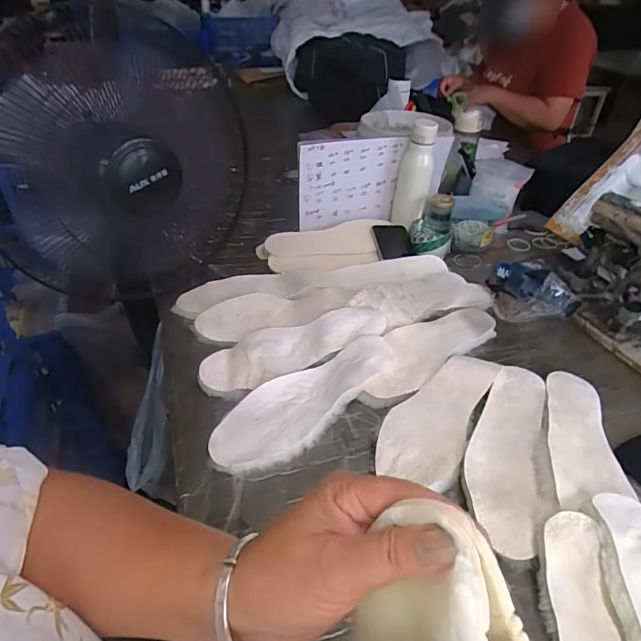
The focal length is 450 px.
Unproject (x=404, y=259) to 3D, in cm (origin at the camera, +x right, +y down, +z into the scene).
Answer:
(15.7, -11.5, 84.0)

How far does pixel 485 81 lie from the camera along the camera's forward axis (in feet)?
5.04

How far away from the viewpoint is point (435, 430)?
54.7cm

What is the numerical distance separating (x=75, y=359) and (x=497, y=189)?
39.12 inches

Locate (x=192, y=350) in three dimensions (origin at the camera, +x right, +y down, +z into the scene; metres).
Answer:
(-0.179, 0.042, 0.630)

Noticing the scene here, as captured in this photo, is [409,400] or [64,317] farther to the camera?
[64,317]

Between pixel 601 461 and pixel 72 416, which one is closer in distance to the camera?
pixel 601 461

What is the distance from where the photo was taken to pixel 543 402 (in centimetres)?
58.8

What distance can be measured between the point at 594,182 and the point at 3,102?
54.61 inches

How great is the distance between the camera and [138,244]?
0.80 meters

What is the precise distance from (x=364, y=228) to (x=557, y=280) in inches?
15.91

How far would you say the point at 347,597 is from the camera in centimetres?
20.3

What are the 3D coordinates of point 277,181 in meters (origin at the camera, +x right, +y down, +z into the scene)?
(-0.113, -0.371, 1.198)

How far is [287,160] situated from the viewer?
1.27 metres

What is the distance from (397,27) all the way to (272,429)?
5.282 ft

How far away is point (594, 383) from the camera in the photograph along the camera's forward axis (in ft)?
2.11

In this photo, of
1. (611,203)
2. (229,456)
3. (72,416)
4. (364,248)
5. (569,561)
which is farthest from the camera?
(72,416)

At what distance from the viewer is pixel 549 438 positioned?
522mm

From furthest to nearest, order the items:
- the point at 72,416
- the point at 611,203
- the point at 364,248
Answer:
the point at 72,416, the point at 364,248, the point at 611,203

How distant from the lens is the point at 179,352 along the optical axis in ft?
2.05

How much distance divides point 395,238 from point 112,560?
2.639 feet

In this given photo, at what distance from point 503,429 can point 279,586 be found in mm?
421

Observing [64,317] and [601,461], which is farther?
[64,317]
